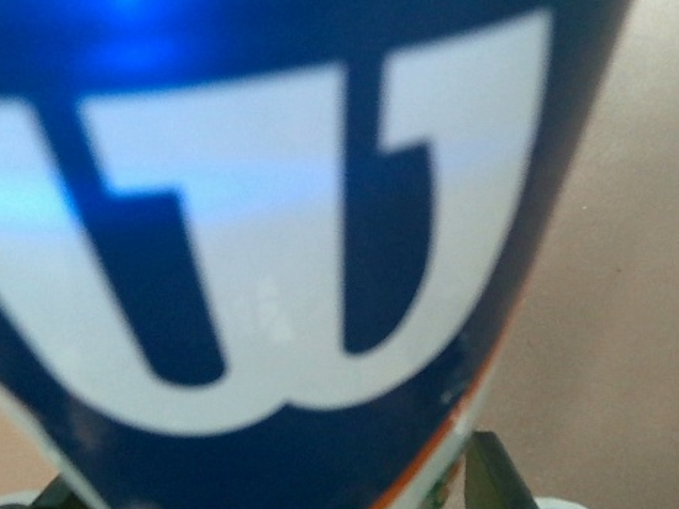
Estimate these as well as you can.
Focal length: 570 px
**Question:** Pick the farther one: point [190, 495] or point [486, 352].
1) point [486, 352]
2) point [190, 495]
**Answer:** 1

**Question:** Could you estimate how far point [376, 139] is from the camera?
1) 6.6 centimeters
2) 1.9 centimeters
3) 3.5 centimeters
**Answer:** 1

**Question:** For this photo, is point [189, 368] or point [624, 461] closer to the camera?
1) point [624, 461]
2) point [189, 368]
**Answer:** 2

